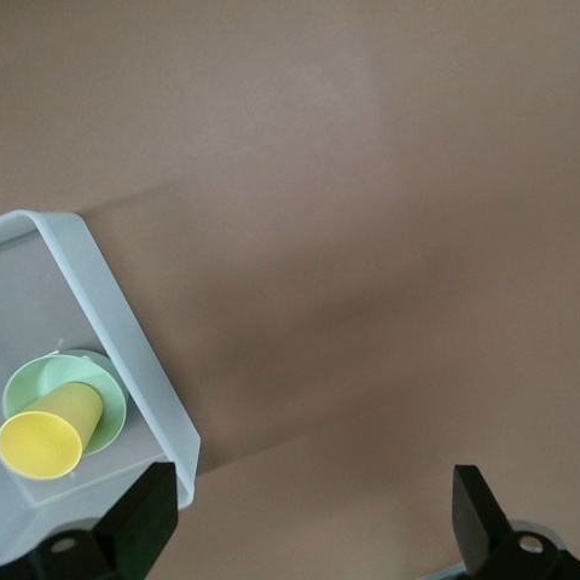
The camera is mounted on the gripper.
The gap from the gripper tips to the cup located at column 53, row 429 is around 40.4 cm.
